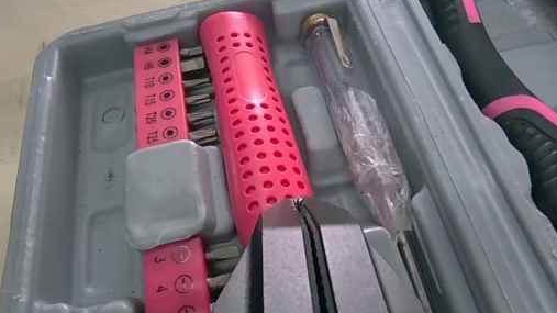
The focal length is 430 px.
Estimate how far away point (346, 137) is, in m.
0.13
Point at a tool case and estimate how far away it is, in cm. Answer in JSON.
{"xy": [512, 302], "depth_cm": 9.4}
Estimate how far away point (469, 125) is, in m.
0.12
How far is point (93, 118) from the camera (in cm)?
15.0
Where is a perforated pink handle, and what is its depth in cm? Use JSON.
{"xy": [266, 172], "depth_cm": 11.9}
